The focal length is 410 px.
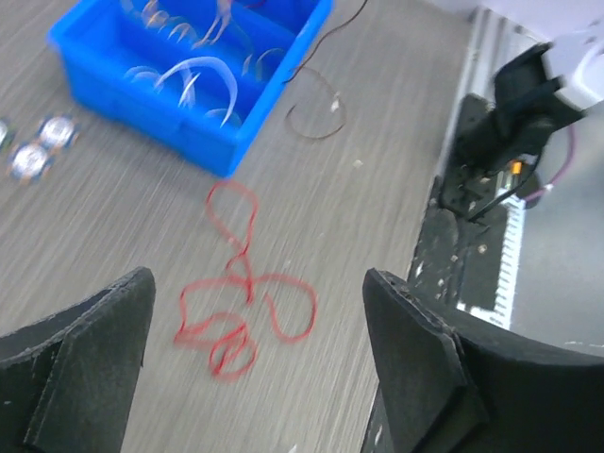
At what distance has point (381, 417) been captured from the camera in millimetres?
390

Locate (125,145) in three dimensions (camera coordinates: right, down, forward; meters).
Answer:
(-0.184, -0.084, 0.413)

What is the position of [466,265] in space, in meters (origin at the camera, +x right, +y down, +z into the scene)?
(0.189, 0.045, 0.484)

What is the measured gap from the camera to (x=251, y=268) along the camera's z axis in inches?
15.99

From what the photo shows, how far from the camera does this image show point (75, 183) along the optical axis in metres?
0.383

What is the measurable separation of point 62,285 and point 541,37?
31.49 inches

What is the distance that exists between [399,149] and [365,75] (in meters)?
0.119

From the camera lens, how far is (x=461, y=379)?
0.081m

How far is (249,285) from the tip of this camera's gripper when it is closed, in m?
0.256

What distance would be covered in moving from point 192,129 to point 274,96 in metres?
0.092

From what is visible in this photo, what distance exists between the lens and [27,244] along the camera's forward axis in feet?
1.143

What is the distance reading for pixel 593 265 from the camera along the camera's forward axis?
54.6 cm

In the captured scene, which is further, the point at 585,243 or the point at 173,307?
the point at 585,243

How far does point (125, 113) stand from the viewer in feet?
1.299

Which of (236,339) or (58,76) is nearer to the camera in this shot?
(236,339)

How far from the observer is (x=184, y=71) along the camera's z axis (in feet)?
1.397

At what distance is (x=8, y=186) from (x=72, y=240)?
81mm

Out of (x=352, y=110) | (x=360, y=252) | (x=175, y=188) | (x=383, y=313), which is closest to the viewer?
(x=383, y=313)

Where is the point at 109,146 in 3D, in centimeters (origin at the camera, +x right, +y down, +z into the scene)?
(-19.9, -8.3, 40.8)

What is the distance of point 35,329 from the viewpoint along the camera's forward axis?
8.5 cm

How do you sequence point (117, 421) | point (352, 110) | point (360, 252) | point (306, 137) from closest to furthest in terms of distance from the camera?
point (117, 421) → point (360, 252) → point (306, 137) → point (352, 110)

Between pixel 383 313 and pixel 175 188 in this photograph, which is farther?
pixel 175 188

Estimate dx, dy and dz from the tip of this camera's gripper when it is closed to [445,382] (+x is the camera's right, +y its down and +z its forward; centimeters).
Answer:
(4.4, 1.4, -6.1)

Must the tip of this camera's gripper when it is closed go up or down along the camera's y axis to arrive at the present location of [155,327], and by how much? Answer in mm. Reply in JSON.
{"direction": "down", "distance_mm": 72}

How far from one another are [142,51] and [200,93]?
0.257 feet

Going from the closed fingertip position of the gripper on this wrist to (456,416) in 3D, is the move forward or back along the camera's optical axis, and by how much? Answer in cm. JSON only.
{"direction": "back", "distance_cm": 6.5}

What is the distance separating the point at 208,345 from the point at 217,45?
1.153 ft
